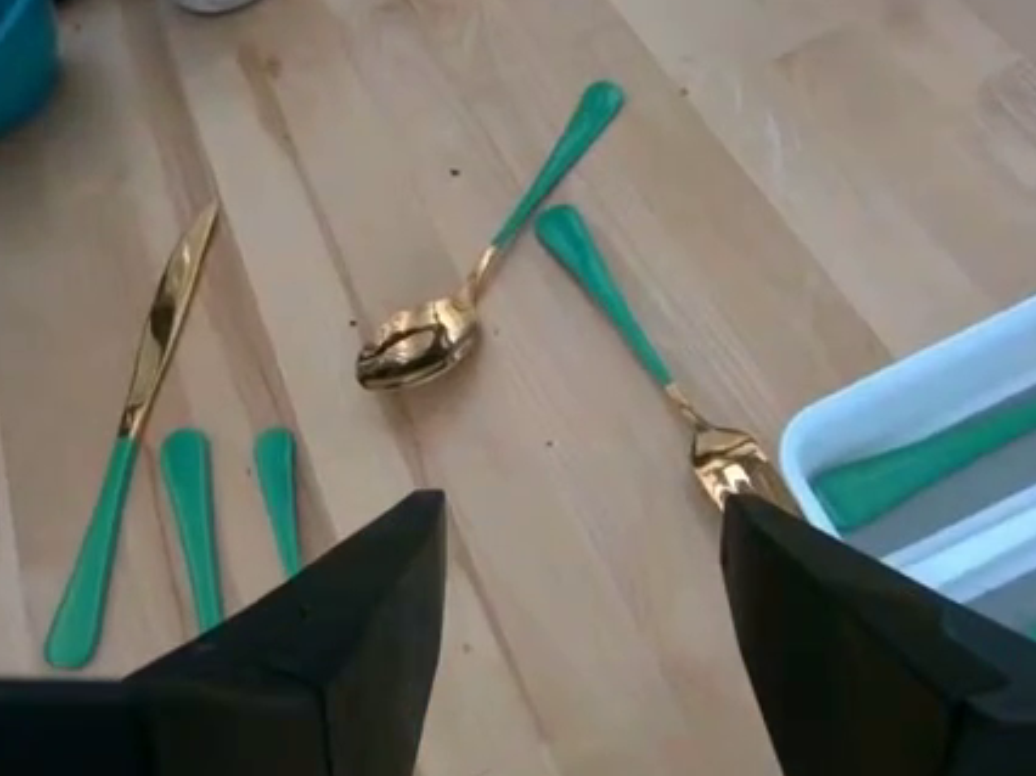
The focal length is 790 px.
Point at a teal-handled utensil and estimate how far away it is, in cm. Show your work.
Position in the image: (276, 441)
Opposite edges: (273, 429), (279, 553)
Size in pixels = sqrt((279 - 273)**2 + (553 - 429)**2) = 124 px
Real size ~ 5.5 cm
Distance from the camera = focal length * real size / size in pixels = 790 * 5.5 / 124 = 35.0 cm
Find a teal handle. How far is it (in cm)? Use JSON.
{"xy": [599, 108], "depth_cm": 39.9}
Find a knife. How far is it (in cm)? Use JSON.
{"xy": [81, 609], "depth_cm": 33.4}
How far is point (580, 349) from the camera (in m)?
0.34
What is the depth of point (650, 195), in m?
0.37
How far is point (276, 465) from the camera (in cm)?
34.4
